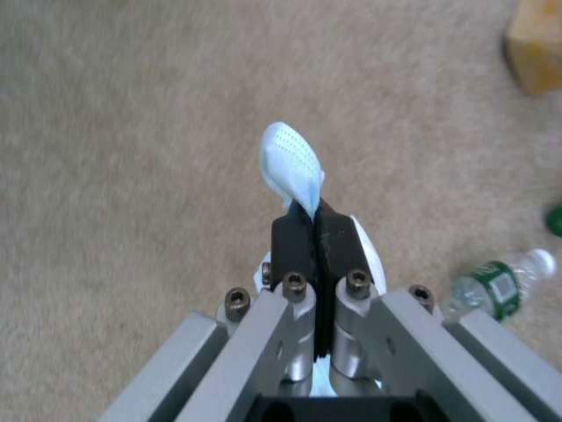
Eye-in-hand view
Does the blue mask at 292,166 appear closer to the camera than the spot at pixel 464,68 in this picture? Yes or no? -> Yes.
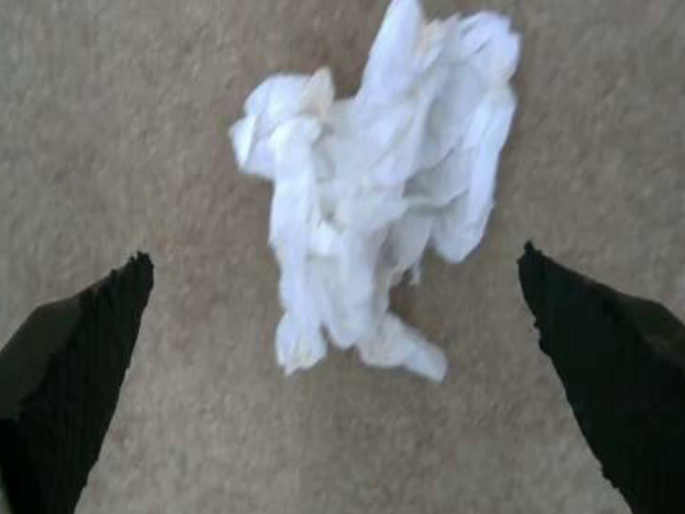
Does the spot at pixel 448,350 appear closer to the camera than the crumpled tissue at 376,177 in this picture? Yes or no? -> No.
